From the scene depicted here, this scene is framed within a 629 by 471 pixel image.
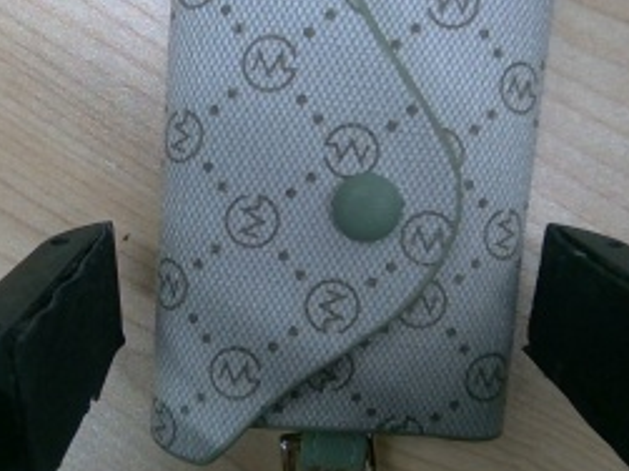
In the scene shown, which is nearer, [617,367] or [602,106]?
[617,367]

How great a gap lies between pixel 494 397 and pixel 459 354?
10 millimetres

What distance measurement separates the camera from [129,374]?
112mm

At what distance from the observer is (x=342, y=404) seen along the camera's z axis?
0.308 ft

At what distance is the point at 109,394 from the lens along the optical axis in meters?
0.112

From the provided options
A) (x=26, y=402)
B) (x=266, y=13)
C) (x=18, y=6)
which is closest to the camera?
(x=26, y=402)

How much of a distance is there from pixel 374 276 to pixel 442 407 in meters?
0.027

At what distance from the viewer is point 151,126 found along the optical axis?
0.106m

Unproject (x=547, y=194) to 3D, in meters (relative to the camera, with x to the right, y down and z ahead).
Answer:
(0.047, -0.008, 0.113)

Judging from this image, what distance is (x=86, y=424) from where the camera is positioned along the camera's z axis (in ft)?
0.370

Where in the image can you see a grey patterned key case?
[349, 169]

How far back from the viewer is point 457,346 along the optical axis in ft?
0.306

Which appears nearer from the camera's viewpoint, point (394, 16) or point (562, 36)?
point (394, 16)

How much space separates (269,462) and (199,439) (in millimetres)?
32

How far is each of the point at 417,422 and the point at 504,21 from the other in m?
0.068

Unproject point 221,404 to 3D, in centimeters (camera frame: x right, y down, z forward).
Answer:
(-1.5, 2.7, 8.8)

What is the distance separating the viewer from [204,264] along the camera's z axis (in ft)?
0.282

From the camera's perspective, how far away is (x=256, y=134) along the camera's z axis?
0.083m
